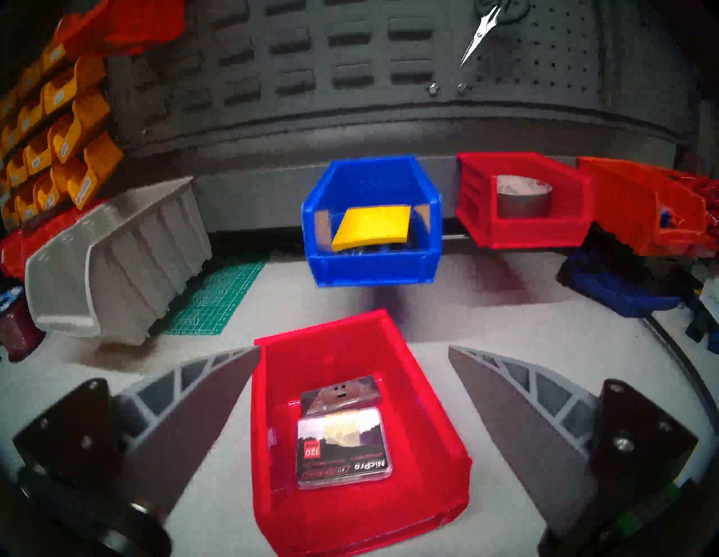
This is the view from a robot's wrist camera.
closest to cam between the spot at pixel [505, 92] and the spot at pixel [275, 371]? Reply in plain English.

The spot at pixel [275, 371] is closer to the camera.

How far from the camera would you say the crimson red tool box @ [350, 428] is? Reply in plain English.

It's about 0.194 meters away.

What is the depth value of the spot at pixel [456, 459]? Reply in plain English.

It's roughly 0.123 meters from the lens.

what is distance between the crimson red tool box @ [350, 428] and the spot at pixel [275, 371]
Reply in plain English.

My estimate is 0.072 meters.

